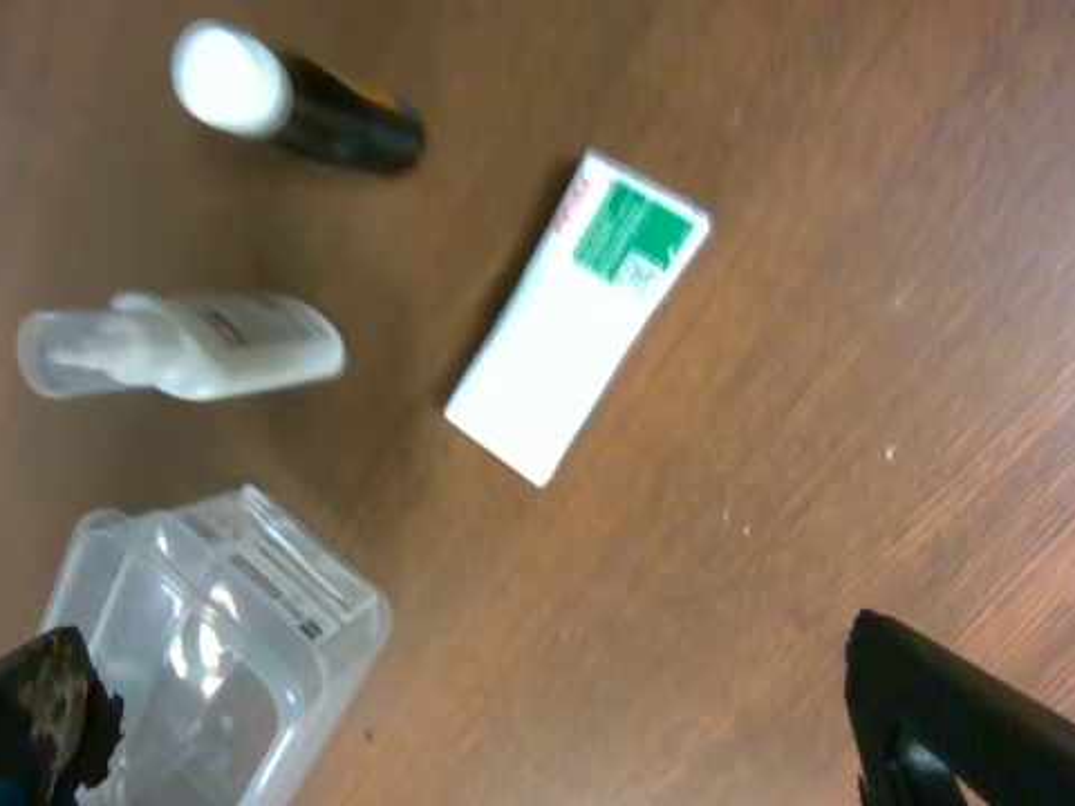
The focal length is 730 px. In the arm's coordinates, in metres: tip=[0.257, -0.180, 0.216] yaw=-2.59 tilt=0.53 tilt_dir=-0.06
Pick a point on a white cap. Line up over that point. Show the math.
White cap: at (231, 77)
Going straight down, the gripper lands at: (686, 422)
Gap right in the picture ≈ -0.128 m
Gap up in the picture ≈ 0.119 m
Picture right, in the arm's axes = (cos(yaw), sin(yaw)) = (cos(-2.59), sin(-2.59)) = (-0.852, -0.524)
Picture up, in the arm's axes = (-sin(yaw), cos(yaw)) = (0.524, -0.852)
Move = gap right * picture right + gap up * picture up = -0.128 * (-0.852, -0.524) + 0.119 * (0.524, -0.852) = (0.171, -0.034) m
Target = tip + move = (0.257, -0.180) + (0.171, -0.034) = (0.428, -0.214) m
Length of the move = sqrt(0.171^2 + (-0.034)^2) = 0.174 m
Lined up before the move (within 0.02 m)? 0.174 >= 0.02, so no
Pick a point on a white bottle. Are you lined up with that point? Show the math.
White bottle: at (211, 345)
Going straight down, the gripper lands at: (686, 422)
Gap right in the picture ≈ -0.164 m
Gap up in the picture ≈ 0.031 m
Picture right, in the arm's axes = (cos(yaw), sin(yaw)) = (cos(-2.59), sin(-2.59)) = (-0.852, -0.524)
Picture up, in the arm's axes = (-sin(yaw), cos(yaw)) = (0.524, -0.852)
Move = gap right * picture right + gap up * picture up = -0.164 * (-0.852, -0.524) + 0.031 * (0.524, -0.852) = (0.156, 0.060) m
Target = tip + move = (0.257, -0.180) + (0.156, 0.060) = (0.413, -0.120) m
Length of the move = sqrt(0.156^2 + 0.060^2) = 0.167 m
Lined up (within 0.02 m)? 0.167 >= 0.02, so no
